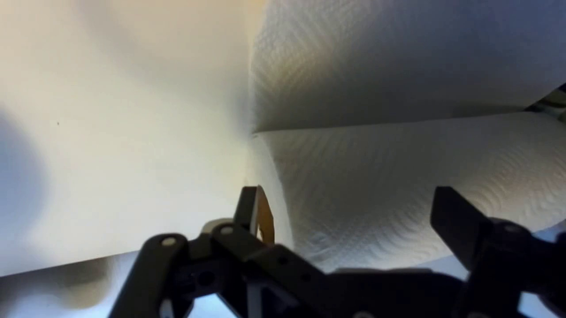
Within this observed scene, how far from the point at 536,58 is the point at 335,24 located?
21.3 centimetres

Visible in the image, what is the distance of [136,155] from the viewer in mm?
209

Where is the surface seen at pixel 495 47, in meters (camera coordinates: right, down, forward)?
(0.169, -0.092, 0.262)

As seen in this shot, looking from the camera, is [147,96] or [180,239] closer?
[180,239]

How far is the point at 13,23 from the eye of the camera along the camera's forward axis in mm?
140

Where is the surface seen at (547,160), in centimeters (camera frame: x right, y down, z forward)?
(20.4, 0.0, 25.2)

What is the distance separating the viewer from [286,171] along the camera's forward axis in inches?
7.61

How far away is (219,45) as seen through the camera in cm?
18.1

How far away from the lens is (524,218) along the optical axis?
23.5 cm

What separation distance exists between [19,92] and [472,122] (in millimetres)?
308

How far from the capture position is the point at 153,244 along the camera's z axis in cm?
10.6

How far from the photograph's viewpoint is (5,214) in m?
0.200

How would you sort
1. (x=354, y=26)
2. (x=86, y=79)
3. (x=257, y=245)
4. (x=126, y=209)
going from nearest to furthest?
1. (x=257, y=245)
2. (x=86, y=79)
3. (x=354, y=26)
4. (x=126, y=209)

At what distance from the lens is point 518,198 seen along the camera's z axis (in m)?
0.232

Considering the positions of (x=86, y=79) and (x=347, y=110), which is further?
(x=347, y=110)

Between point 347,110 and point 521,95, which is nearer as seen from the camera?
point 347,110

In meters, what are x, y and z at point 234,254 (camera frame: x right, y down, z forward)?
(-0.016, 0.029, 0.102)

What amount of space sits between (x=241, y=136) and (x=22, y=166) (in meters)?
0.129

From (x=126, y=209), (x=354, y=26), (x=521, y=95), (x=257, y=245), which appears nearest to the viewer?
(x=257, y=245)

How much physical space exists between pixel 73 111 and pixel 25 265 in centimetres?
14.0

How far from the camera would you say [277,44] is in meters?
0.194

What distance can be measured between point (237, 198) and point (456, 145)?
17.8 centimetres

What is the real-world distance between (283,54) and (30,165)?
0.526 feet
